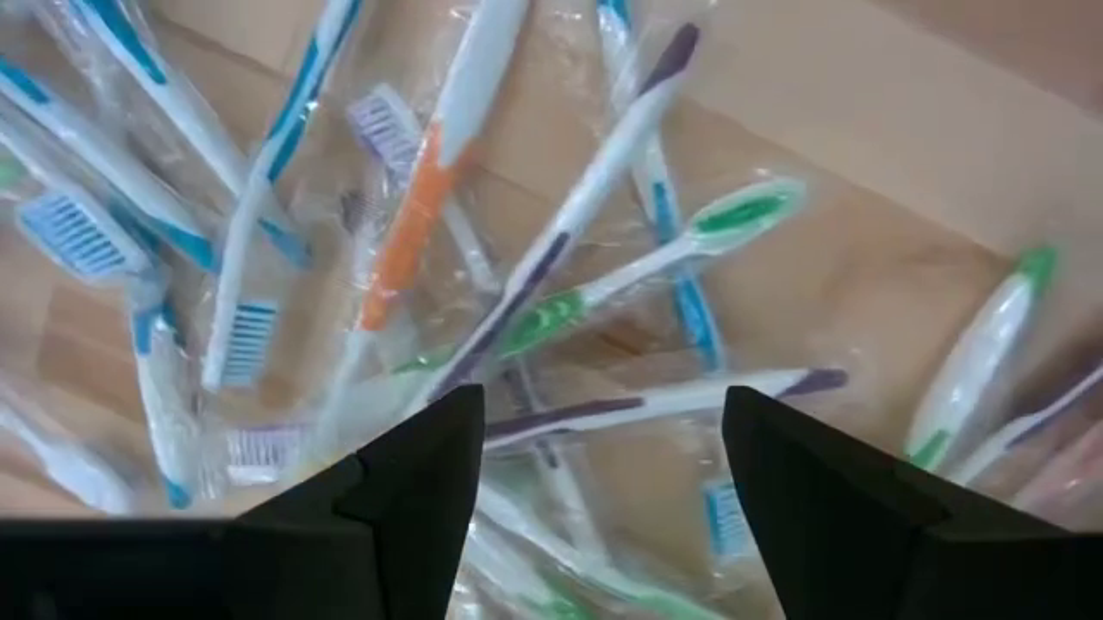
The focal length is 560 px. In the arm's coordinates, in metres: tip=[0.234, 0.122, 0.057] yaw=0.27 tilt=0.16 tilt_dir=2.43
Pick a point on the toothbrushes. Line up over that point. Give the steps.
Toothbrushes: at (516, 295)
Spot straight below the gripper: (605, 324)
Offset right in the image ≈ -0.026 m
Offset up in the image ≈ 0.009 m
Image right, in the arm's axes = (cos(yaw), sin(yaw)) = (cos(0.27), sin(0.27)) = (0.964, 0.267)
Image up, in the arm's axes = (-sin(yaw), cos(yaw)) = (-0.267, 0.964)
Move = offset right × image right + offset up × image up = -0.026 × (0.964, 0.267) + 0.009 × (-0.267, 0.964) = (-0.027, 0.002) m
Target = tip + move = (0.234, 0.122) + (-0.027, 0.002) = (0.207, 0.124) m
Length of the move = √((-0.027)² + 0.002²) = 0.027 m
Lined up before moving (within 0.02 m)? 0.027 ≥ 0.02, so no
